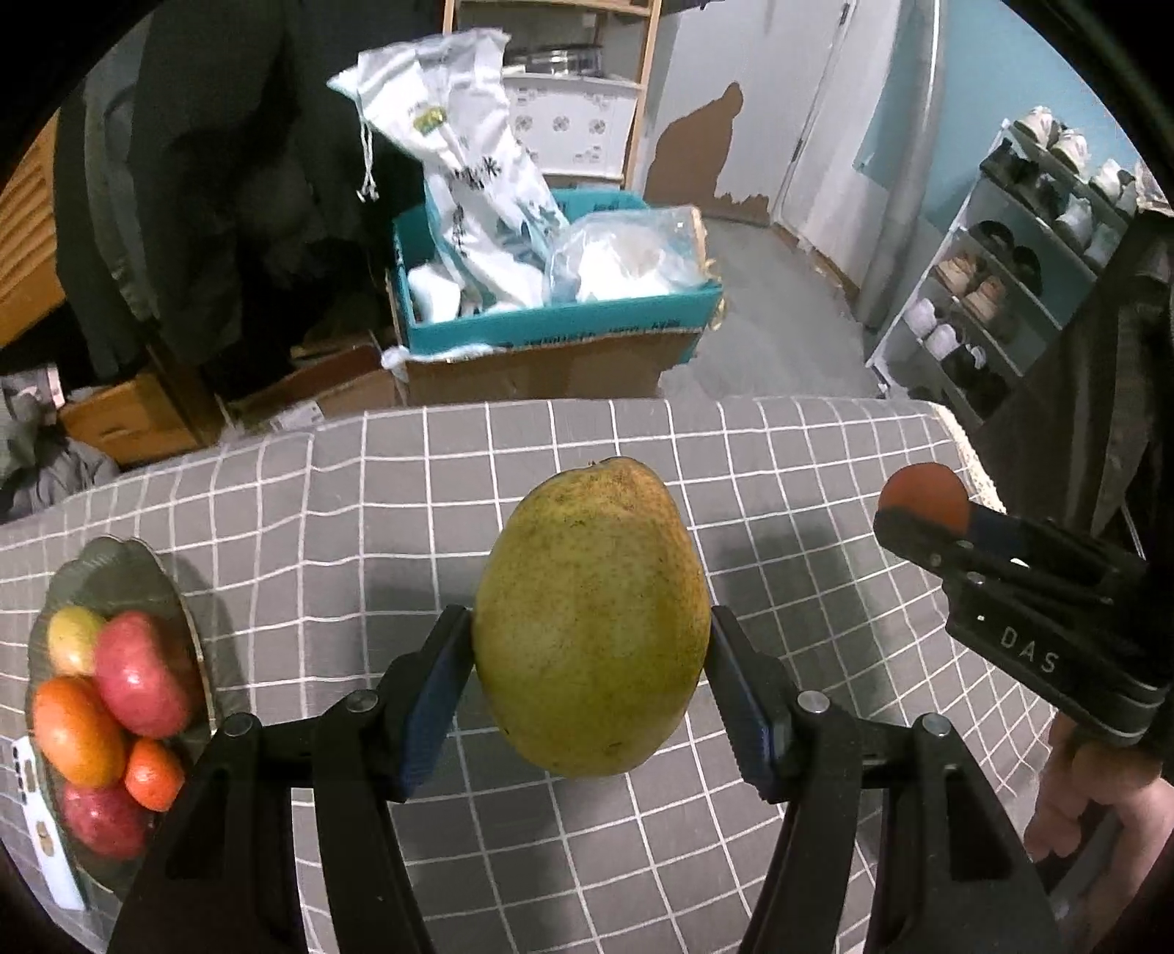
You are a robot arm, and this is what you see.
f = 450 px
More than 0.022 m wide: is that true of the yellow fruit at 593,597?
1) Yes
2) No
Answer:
1
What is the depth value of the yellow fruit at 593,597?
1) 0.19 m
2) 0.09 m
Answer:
2
